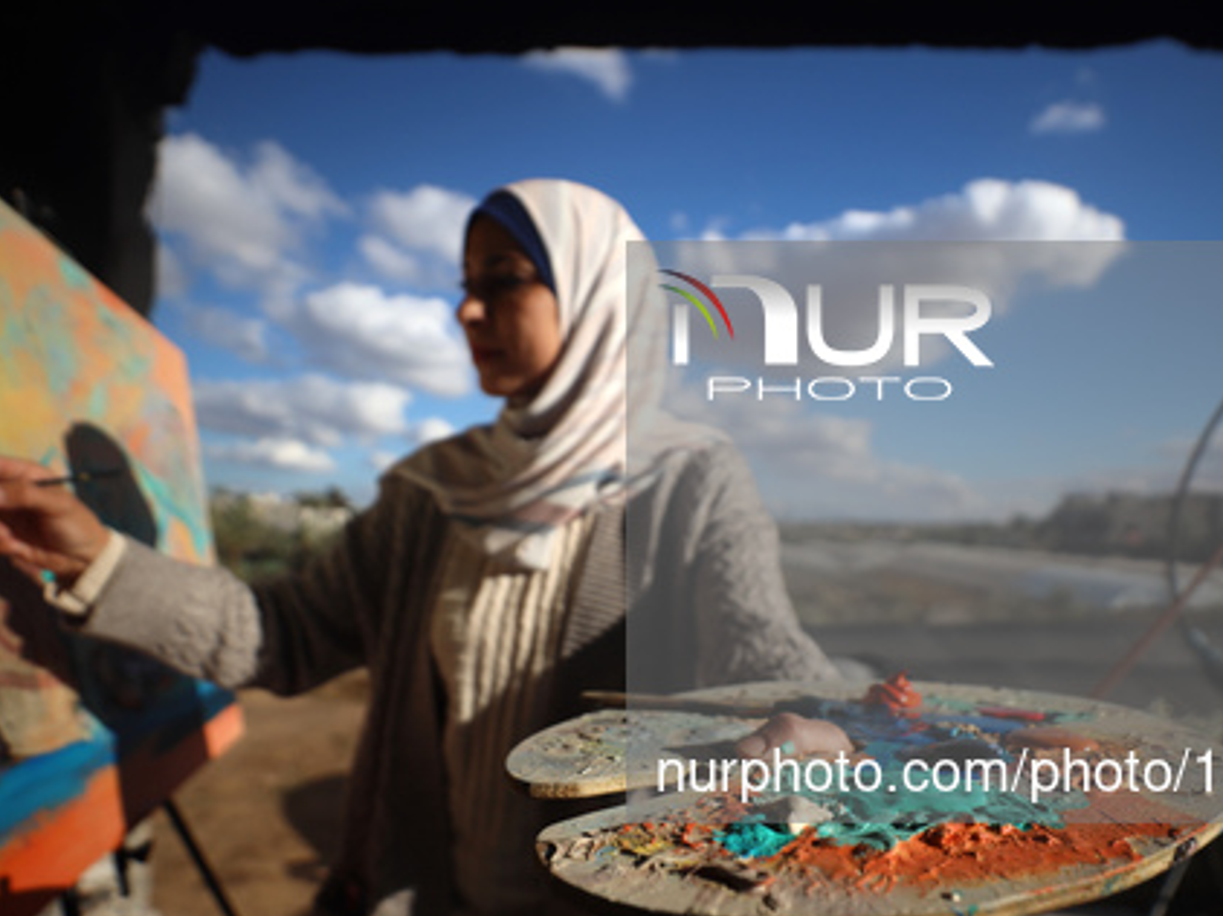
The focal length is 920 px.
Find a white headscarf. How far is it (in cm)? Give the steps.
Pixel: (575, 398)
Edges: (514, 558), (624, 210)
Size in the image = sqrt((624 - 514)**2 + (558 - 210)**2) = 365 px
Physical size ~ 34.1 cm
Depth = focal length * physical size / size in the image = 920 * 34.1 / 365 = 86.0 cm
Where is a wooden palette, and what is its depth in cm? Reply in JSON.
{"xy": [870, 882], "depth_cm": 47.7}
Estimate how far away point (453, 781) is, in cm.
92.4
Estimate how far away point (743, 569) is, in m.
0.755
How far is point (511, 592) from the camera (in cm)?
87.9
